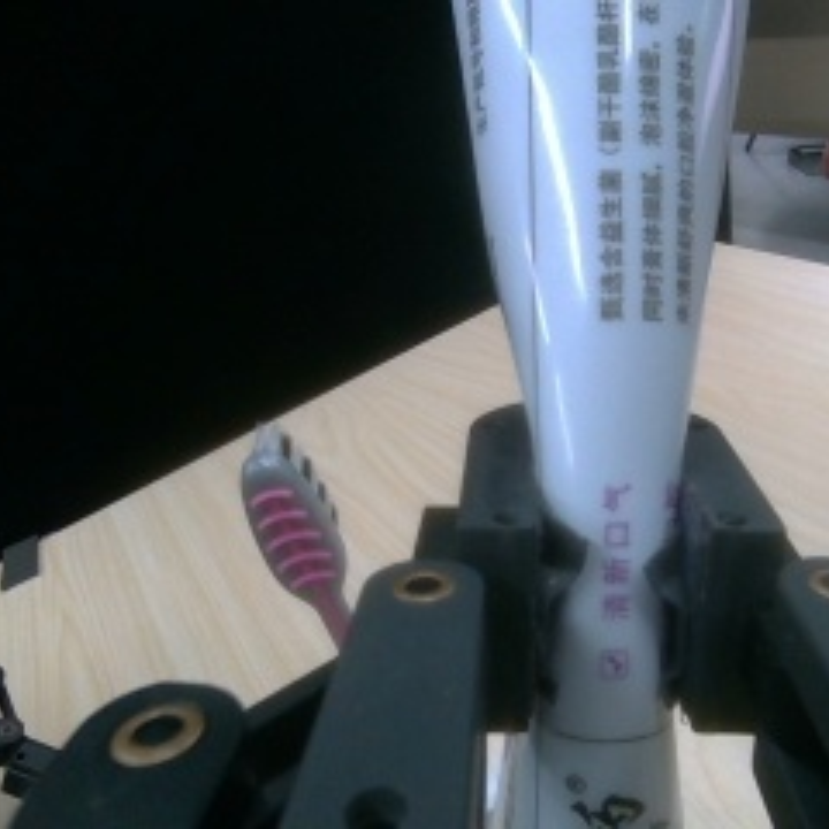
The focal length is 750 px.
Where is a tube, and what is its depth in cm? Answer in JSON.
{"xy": [595, 77], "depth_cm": 7.4}
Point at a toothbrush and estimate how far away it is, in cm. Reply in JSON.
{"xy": [288, 502], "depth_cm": 12.6}
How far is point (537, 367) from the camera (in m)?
0.083
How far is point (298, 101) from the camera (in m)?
0.544
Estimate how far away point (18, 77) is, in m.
0.453
